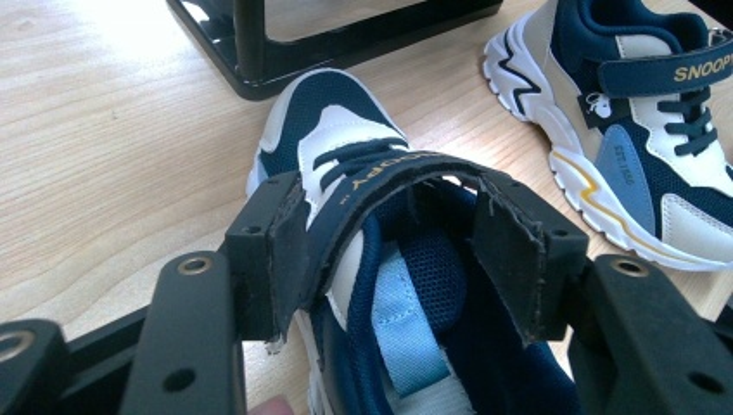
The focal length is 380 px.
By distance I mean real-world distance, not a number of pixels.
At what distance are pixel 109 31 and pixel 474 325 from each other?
0.282m

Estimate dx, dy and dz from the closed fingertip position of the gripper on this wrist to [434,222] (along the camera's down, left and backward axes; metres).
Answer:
(0.011, -0.023, -0.045)

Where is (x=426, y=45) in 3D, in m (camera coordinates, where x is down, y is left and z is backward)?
(-0.133, -0.049, -0.306)

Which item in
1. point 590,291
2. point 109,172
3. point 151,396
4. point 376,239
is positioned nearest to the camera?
point 151,396

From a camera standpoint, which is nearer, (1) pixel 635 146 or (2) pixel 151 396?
(2) pixel 151 396

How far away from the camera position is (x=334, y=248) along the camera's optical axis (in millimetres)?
97

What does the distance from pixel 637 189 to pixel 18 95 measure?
0.363 meters

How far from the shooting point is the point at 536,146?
0.278 m

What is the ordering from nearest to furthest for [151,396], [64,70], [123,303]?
[151,396]
[123,303]
[64,70]

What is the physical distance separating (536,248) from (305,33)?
0.260 m

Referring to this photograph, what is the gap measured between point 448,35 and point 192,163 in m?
0.235

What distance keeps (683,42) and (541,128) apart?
9.3 cm

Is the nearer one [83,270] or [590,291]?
[590,291]

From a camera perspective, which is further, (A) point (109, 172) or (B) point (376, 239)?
(A) point (109, 172)

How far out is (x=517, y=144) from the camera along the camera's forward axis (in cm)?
27.5

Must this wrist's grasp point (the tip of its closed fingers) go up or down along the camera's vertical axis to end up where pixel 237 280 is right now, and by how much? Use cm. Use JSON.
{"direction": "down", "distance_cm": 2.0}

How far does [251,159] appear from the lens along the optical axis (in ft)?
0.723

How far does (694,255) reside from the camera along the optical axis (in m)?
0.224

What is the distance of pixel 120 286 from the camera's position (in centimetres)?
17.3

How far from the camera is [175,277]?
0.070 meters

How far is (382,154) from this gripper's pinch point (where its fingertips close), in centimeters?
5.7

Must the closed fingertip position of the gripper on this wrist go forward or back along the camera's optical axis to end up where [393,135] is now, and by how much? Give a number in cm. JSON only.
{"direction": "forward", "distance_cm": 7.1}

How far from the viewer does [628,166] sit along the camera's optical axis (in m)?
0.227

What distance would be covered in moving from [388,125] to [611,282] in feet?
0.477

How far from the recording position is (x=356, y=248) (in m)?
0.103

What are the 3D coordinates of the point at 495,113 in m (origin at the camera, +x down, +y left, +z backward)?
(-0.072, -0.098, -0.286)

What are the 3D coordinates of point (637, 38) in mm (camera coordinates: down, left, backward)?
(-95, -152, -209)
